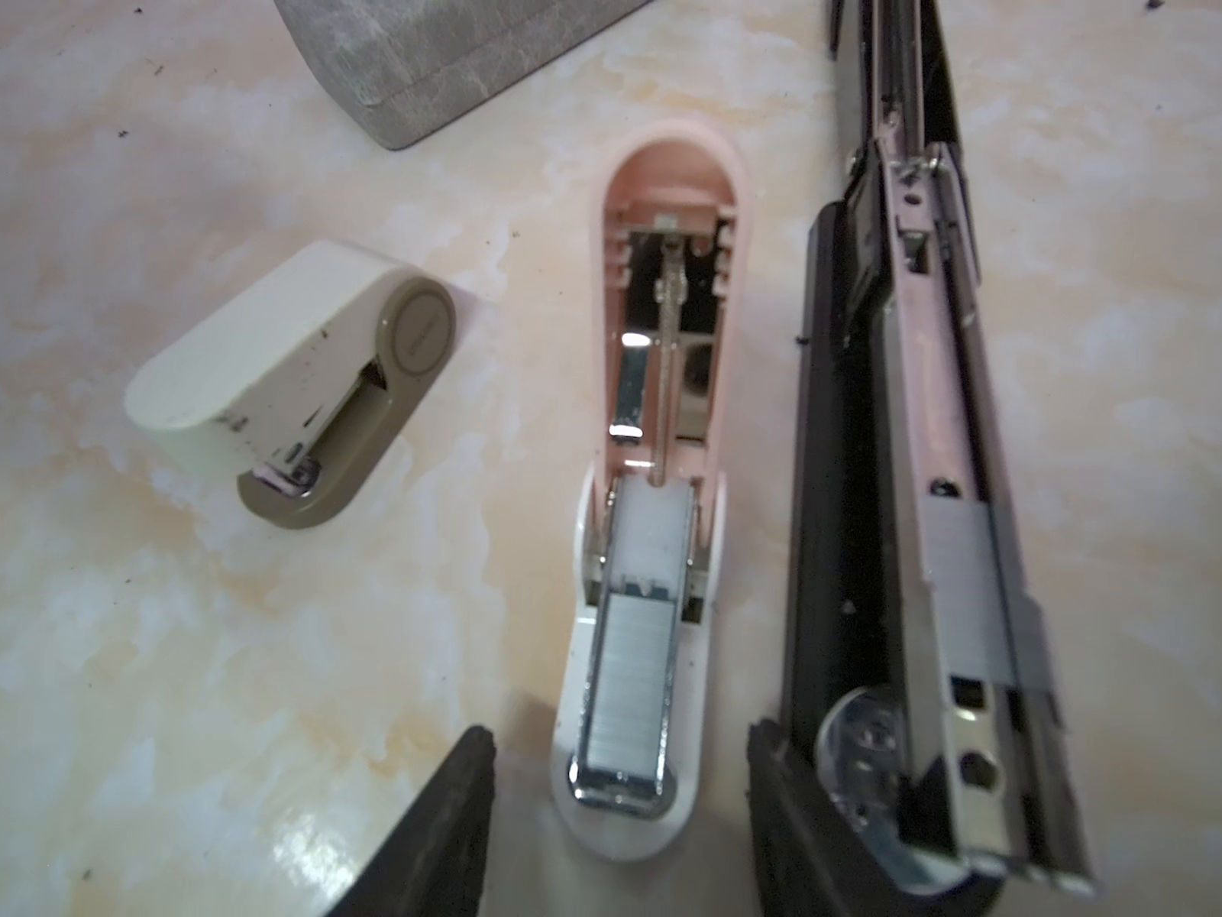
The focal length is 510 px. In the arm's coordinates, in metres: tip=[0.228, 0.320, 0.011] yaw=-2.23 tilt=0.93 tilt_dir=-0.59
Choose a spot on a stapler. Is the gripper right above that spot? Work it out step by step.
Stapler: at (277, 399)
Going straight down, the gripper lands at: (611, 752)
Error right in the image ≈ -0.063 m
Error up in the image ≈ 0.059 m
Image right, in the arm's axes = (cos(yaw), sin(yaw)) = (cos(-2.23), sin(-2.23)) = (-0.612, -0.790)
Image up, in the arm's axes = (-sin(yaw), cos(yaw)) = (0.790, -0.612)
Move = error right × image right + error up × image up = -0.063 × (-0.612, -0.790) + 0.059 × (0.790, -0.612) = (0.085, 0.014) m
New position = tip + move = (0.228, 0.320) + (0.085, 0.014) = (0.313, 0.334) m
Length of the move = √(0.085² + 0.014²) = 0.086 m
Lined up (within 0.02 m)? 0.086 ≥ 0.02, so no
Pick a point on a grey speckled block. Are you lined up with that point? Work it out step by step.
Grey speckled block: at (409, 62)
Going straight down, the gripper lands at: (611, 752)
Error right in the image ≈ -0.061 m
Error up in the image ≈ 0.182 m
Image right, in the arm's axes = (cos(yaw), sin(yaw)) = (cos(-2.23), sin(-2.23)) = (-0.612, -0.790)
Image up, in the arm's axes = (-sin(yaw), cos(yaw)) = (0.790, -0.612)
Move = error right × image right + error up × image up = -0.061 × (-0.612, -0.790) + 0.182 × (0.790, -0.612) = (0.181, -0.063) m
New position = tip + move = (0.228, 0.320) + (0.181, -0.063) = (0.409, 0.257) m
Length of the move = √(0.181² + (-0.063)²) = 0.192 m
Lined up (within 0.02 m)? 0.192 ≥ 0.02, so no
